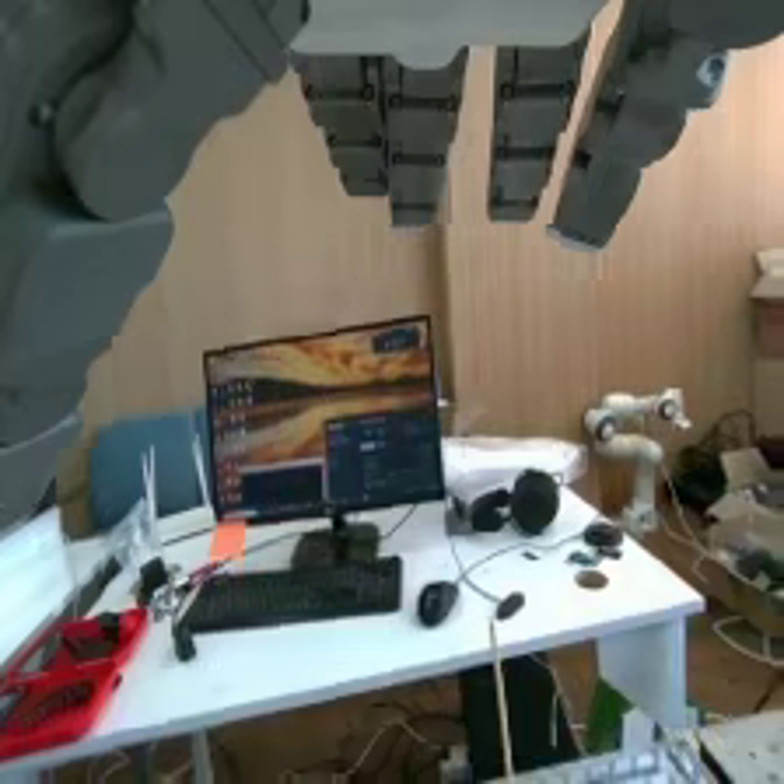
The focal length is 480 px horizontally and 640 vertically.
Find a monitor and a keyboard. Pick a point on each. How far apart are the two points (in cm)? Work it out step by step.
Monitor: at (337, 421), depth ≈ 108.7 cm
Keyboard: at (225, 603), depth ≈ 95.5 cm
Offset in the image plane ≈ 34.0 cm
Depth offset = 108.7 − 95.5 = 13.2 cm
Total distance = √(offset in the image plane² + depth offset²) = √(34.0² + 13.2²) = 36.5 cm
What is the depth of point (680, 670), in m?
0.812
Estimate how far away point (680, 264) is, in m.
2.740
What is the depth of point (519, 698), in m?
1.063
